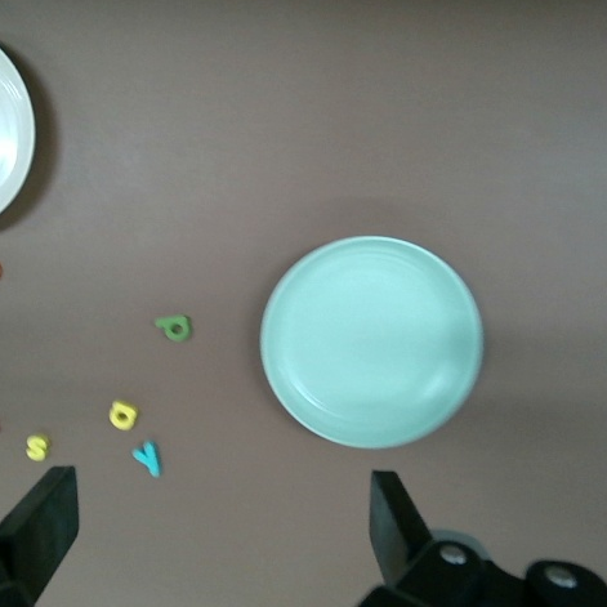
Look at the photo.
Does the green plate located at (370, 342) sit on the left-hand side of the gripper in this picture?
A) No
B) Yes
A)
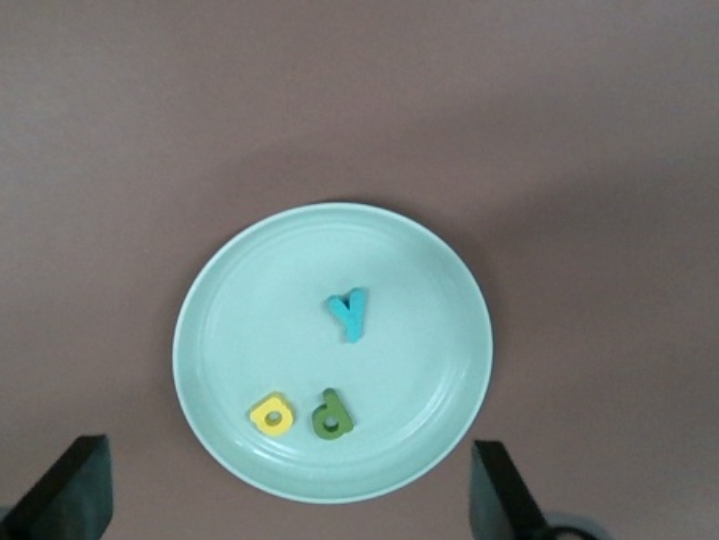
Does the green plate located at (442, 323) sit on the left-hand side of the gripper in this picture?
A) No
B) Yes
A)
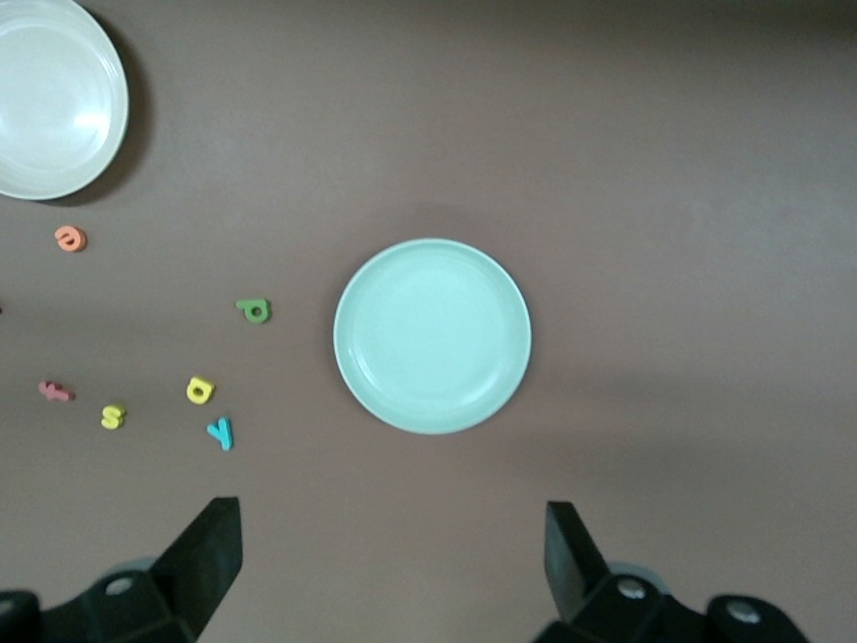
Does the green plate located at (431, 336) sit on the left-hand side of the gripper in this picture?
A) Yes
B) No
B)
